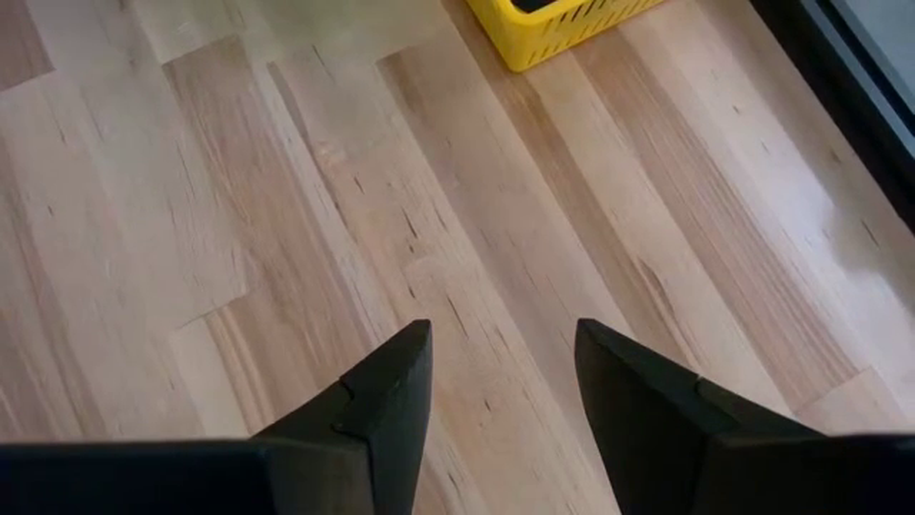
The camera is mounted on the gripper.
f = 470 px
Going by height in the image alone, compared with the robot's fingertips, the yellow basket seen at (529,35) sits higher.
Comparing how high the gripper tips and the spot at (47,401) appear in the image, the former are higher.
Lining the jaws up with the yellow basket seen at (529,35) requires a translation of 13 mm right and 74 mm up.
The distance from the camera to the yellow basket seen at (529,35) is 178 mm.
